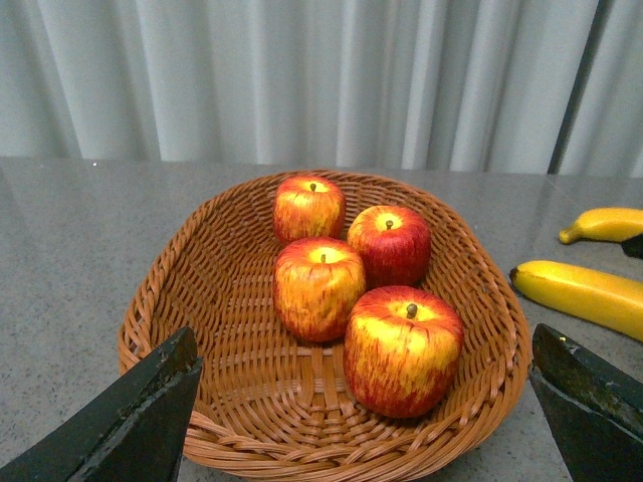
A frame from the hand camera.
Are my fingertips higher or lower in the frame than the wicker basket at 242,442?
higher
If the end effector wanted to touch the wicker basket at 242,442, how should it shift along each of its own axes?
4.3 cm left, then 8.7 cm down, then 2.4 cm forward
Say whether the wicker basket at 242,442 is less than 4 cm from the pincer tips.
no
